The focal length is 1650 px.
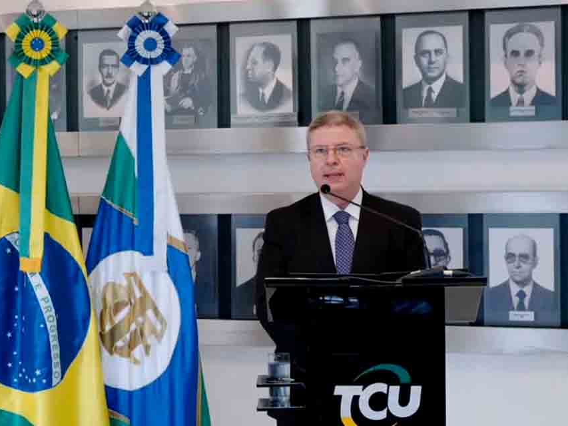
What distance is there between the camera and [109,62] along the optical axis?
20.3 ft

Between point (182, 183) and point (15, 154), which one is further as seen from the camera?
point (182, 183)

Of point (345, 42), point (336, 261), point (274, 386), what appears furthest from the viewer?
point (345, 42)

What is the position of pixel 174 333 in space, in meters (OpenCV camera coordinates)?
(-0.35, 0.38, 5.24)

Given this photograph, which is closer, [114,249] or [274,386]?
[274,386]

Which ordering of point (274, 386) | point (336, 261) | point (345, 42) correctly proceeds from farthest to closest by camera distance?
1. point (345, 42)
2. point (336, 261)
3. point (274, 386)

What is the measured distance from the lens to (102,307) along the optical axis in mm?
5227

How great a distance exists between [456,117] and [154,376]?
4.59 feet

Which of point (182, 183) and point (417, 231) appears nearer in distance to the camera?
point (417, 231)

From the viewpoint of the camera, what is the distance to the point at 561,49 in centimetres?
556

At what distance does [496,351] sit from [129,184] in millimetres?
1380

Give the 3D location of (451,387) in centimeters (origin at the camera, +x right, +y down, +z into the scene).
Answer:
(59, 62, 584)

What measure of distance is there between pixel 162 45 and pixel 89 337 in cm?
97

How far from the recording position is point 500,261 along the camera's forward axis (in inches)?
224

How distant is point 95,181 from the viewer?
247 inches

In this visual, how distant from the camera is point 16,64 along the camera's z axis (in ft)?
16.9

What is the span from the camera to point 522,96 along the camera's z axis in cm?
561

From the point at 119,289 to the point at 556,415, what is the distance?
1.61m

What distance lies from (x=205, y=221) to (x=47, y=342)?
1.25m

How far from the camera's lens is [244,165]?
19.9 feet

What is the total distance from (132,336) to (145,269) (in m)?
0.22

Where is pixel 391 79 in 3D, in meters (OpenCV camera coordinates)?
(0.38, -0.47, 5.80)

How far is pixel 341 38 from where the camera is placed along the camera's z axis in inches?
230
